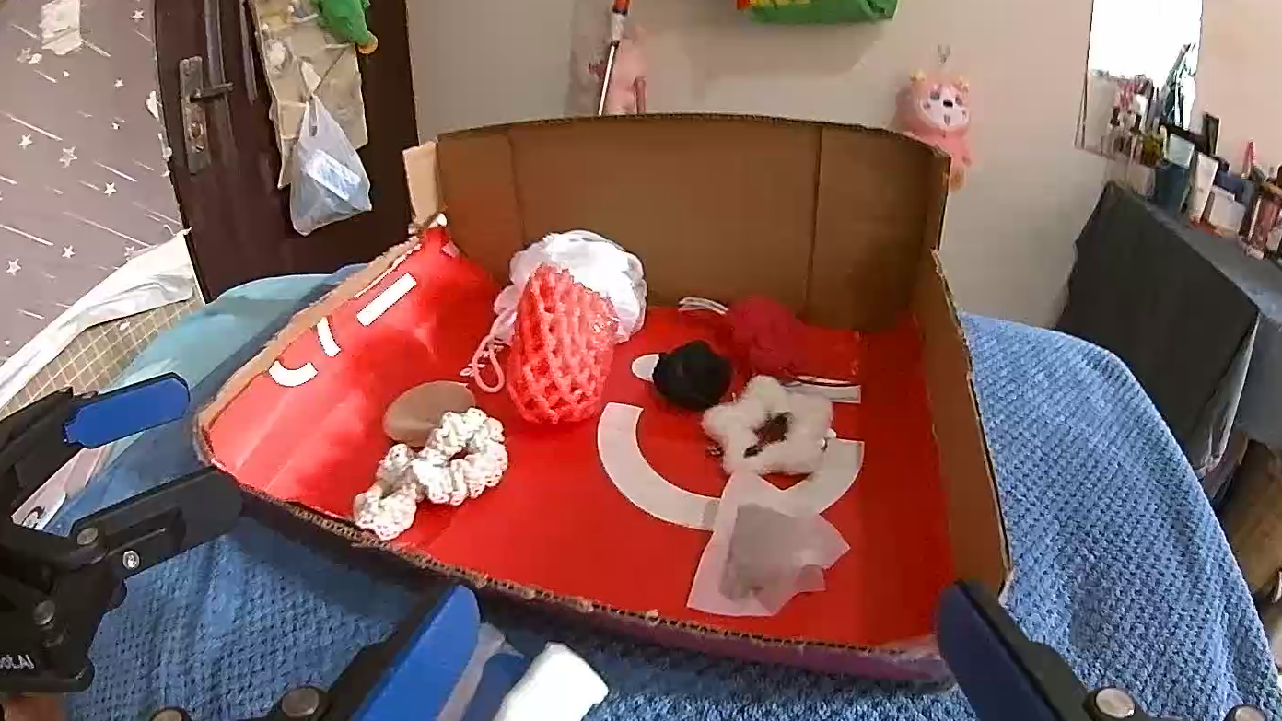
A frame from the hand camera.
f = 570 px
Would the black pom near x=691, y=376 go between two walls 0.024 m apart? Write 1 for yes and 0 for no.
0

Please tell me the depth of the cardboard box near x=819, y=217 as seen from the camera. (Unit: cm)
33.4 cm

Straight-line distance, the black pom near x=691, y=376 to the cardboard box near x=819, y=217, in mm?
137 mm

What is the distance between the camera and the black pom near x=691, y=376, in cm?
29.4 cm

